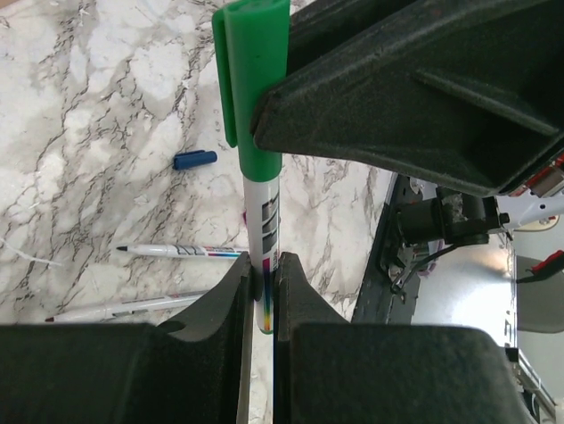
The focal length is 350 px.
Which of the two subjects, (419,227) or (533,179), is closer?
(533,179)

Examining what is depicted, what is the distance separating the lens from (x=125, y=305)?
0.24m

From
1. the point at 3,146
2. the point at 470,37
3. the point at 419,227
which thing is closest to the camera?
the point at 470,37

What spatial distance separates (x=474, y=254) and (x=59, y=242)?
0.76 m

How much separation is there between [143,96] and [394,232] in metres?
0.38

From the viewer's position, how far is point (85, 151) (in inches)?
9.88

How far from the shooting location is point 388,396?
0.03 meters

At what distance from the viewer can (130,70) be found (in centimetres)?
28.9

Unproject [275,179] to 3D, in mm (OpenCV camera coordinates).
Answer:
(-2, -8, 92)

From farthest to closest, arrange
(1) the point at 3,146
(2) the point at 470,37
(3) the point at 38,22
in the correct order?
(3) the point at 38,22 > (1) the point at 3,146 > (2) the point at 470,37

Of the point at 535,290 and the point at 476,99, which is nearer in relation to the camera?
the point at 476,99

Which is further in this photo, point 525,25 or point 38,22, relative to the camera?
point 38,22

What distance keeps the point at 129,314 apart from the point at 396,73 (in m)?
0.24

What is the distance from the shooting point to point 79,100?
0.26 meters

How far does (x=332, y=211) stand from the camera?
17.13 inches

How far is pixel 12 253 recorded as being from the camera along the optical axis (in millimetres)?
210

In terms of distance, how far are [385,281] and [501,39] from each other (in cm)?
44.1

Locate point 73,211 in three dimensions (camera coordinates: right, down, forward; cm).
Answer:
(-14.2, -0.1, 23.8)

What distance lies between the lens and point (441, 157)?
3.84 inches

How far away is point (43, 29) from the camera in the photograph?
249 millimetres

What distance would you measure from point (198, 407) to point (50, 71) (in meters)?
0.27

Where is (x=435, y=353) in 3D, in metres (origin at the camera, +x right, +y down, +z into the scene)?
(0.015, 0.013, 0.033)

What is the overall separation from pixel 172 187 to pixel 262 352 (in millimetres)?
168
